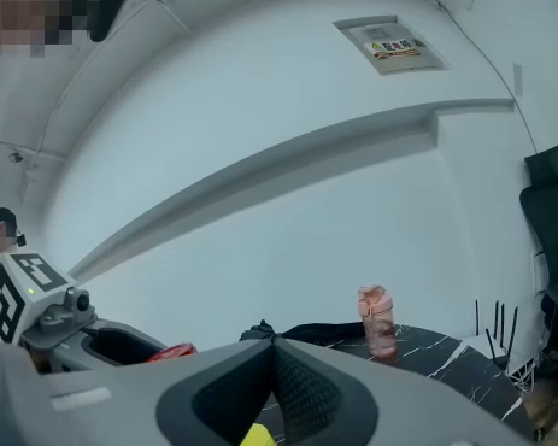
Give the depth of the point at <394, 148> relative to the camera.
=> about 76.4 centimetres
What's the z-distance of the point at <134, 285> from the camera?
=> about 105.7 centimetres
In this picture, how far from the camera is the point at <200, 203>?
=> about 97.7 centimetres
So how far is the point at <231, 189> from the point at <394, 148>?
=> about 82.3 centimetres
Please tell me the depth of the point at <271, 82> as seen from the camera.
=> about 78.4 centimetres
